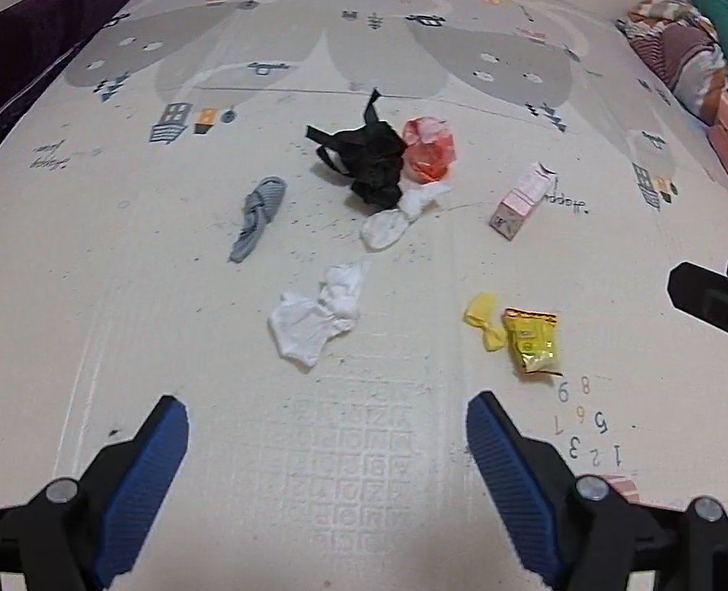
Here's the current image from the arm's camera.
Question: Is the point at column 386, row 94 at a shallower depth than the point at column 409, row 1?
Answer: Yes

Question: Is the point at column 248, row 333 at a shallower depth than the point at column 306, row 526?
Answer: No

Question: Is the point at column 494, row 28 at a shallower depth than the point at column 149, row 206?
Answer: No

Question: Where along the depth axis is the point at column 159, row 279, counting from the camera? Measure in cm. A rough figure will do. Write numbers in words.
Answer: Forty-six centimetres

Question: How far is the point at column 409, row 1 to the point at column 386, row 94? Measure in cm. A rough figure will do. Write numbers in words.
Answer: Forty-nine centimetres

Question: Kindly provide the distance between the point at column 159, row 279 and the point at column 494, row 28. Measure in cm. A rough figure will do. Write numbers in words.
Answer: Ninety-five centimetres

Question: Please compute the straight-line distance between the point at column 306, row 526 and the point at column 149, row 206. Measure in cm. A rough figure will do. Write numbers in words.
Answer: Forty-two centimetres

